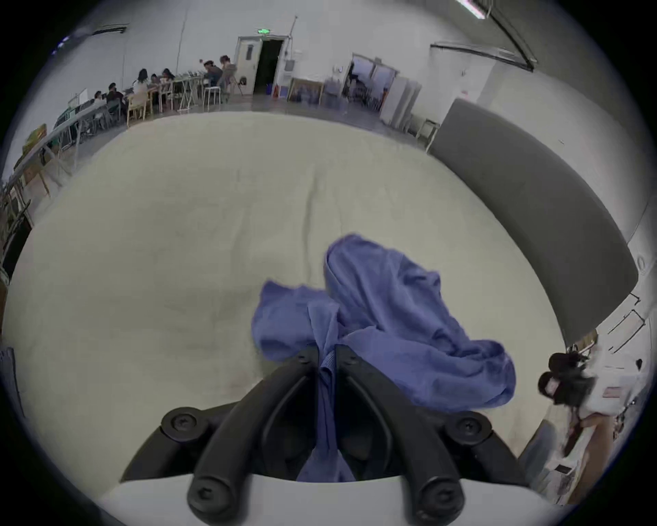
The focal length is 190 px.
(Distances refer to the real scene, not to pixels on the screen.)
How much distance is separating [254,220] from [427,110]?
8707mm

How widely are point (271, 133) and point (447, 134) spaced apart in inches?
44.26

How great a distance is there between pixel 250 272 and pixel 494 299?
0.498 m

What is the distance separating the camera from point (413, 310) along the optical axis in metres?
0.154

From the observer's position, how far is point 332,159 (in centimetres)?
50.8

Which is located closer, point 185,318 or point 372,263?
point 185,318

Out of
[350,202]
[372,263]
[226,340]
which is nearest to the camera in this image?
[226,340]

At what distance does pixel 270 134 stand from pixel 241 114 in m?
0.365

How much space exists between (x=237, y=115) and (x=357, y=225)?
2.787 feet

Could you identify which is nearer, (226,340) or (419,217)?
(226,340)

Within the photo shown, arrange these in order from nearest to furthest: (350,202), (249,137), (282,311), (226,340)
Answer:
(282,311) → (226,340) → (350,202) → (249,137)

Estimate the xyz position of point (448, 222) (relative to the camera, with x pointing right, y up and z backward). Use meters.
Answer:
(0.338, 0.116, -0.475)

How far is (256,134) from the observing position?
526 millimetres

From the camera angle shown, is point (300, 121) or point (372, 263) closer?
point (372, 263)

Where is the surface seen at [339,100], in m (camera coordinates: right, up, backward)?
(0.326, 4.870, -4.468)

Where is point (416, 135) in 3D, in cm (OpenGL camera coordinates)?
(292.4, 427.8, -515.1)

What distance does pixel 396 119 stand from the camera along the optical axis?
493.5 cm

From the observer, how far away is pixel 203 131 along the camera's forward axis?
0.489 meters

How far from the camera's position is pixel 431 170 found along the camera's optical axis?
2.604 ft

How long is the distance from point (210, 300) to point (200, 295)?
16 mm

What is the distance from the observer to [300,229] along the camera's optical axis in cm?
29.7

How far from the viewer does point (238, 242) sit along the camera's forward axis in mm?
252

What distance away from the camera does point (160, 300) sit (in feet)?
0.562
